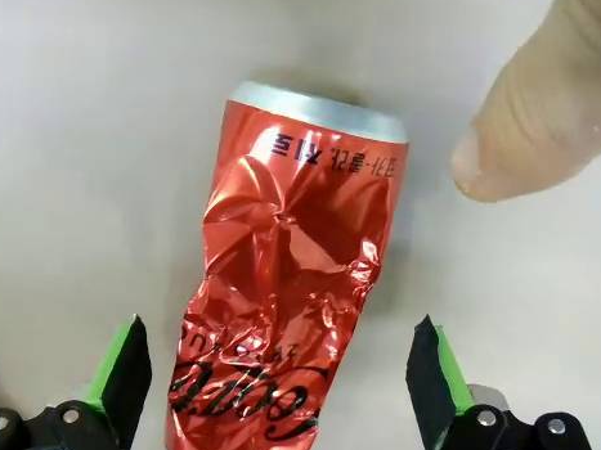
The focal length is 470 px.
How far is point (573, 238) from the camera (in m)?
0.16
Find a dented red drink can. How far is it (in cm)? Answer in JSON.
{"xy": [303, 203], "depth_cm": 11.6}
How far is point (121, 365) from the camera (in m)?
0.12
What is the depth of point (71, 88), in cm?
14.9
